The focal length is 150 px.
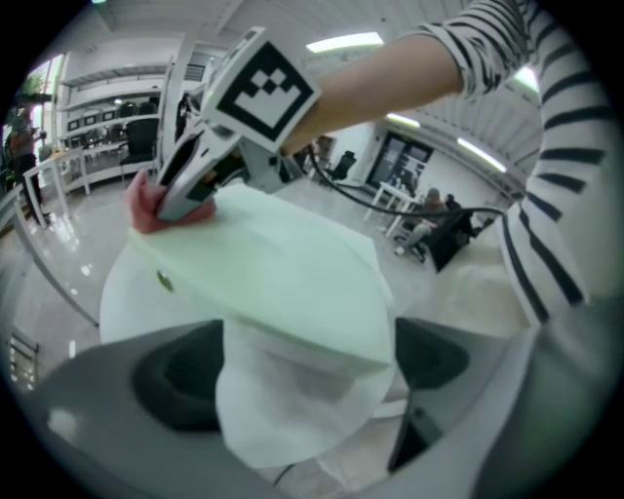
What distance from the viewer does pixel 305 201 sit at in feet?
8.19

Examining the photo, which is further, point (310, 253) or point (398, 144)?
point (398, 144)

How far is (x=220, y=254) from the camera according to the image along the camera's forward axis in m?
0.14

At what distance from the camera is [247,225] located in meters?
0.19

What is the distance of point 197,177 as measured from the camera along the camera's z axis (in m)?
0.11

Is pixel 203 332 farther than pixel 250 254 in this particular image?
No

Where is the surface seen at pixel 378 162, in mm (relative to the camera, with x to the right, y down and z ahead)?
(2260, -3056, 4431)

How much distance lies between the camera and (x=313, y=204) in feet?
8.23

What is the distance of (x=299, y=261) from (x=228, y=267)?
7.7 centimetres

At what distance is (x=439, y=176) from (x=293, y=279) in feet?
17.98

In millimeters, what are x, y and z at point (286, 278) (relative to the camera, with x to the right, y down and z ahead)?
(-28, 29, 145)

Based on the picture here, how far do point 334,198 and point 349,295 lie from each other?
3.26m

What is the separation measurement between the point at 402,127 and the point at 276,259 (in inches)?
213.79

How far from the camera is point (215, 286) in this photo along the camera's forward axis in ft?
0.38

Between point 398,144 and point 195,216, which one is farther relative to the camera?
point 398,144

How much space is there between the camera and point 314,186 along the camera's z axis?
337.5 cm

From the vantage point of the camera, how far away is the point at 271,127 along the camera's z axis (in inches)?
4.00
